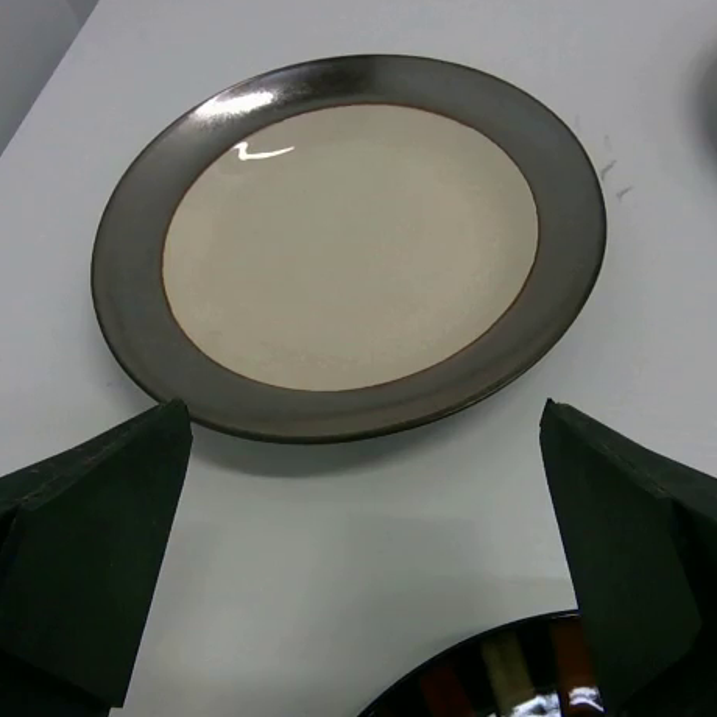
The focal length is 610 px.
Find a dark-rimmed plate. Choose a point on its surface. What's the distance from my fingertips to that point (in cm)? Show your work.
Where the fingertips would meet: pixel (361, 420), depth ≈ 14.9 cm
Dark-rimmed plate: pixel (150, 343), depth ≈ 25.2 cm
Forward = object depth - fingertip depth = 25.2 - 14.9 = 10.3 cm
Right of the fingertips ≈ -9.2 cm
Down from the fingertips ≈ -1.9 cm
Straight-line distance = √(forward² + right² + down²) = √(10.3² + (-9.2)² + (-1.9)²) = 13.9 cm
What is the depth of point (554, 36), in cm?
37.7
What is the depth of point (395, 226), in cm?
30.0
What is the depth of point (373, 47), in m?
0.39
